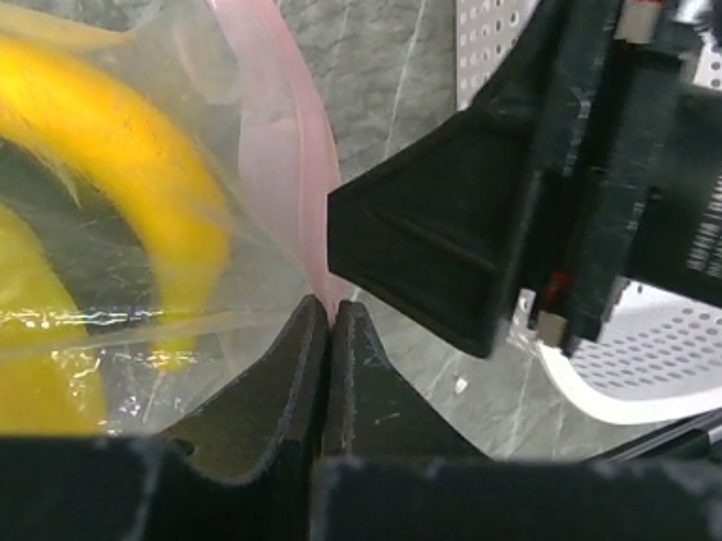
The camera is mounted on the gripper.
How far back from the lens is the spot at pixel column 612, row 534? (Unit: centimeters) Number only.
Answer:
3.1
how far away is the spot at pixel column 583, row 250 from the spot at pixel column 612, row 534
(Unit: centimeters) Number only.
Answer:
15.8
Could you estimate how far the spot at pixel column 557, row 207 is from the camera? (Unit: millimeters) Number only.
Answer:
191
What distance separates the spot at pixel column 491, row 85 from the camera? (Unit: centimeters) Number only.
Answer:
18.4
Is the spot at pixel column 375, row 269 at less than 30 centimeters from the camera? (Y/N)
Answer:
Y
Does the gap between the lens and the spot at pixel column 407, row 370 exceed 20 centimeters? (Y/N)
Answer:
Y
